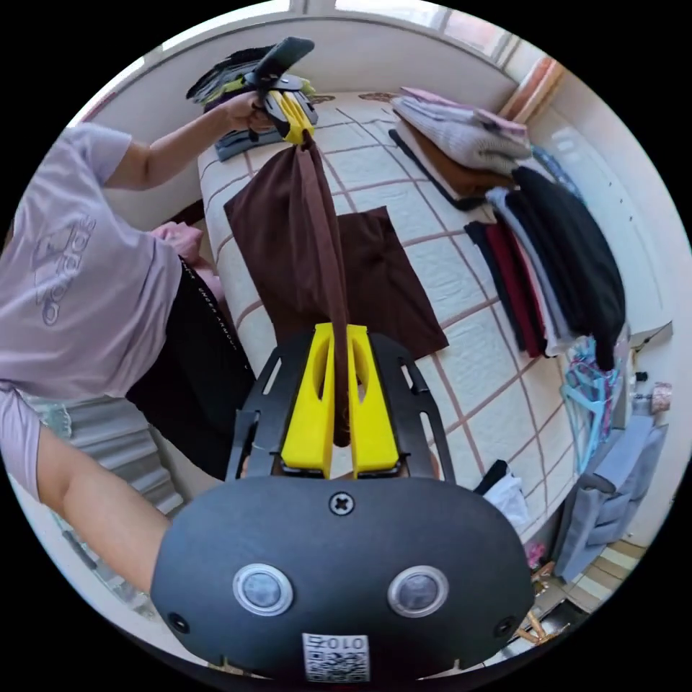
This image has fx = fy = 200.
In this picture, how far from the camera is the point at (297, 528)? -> 4.2cm
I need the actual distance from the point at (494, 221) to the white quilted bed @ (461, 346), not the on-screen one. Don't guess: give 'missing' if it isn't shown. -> 51.2cm
